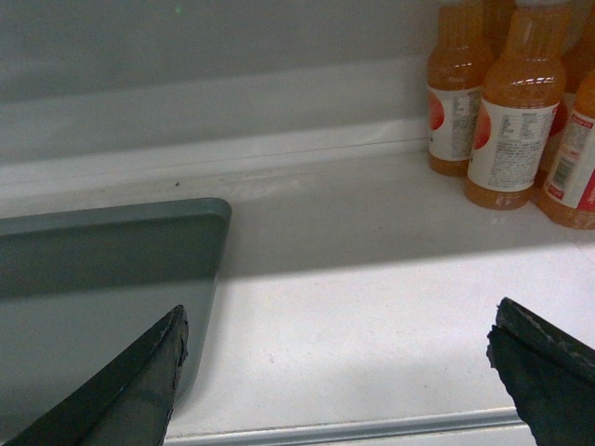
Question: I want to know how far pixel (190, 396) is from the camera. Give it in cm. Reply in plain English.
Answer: Pixel (190, 396) appears at a camera distance of 24.9 centimeters.

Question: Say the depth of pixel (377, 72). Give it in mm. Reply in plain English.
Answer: Relative to the camera, pixel (377, 72) sits at a depth of 434 millimeters.

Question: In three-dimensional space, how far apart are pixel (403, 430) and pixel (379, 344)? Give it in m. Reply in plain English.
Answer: The actual distance between pixel (403, 430) and pixel (379, 344) is close to 0.060 meters.

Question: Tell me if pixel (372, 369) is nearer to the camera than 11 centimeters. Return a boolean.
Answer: False

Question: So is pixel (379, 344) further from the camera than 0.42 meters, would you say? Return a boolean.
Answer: False

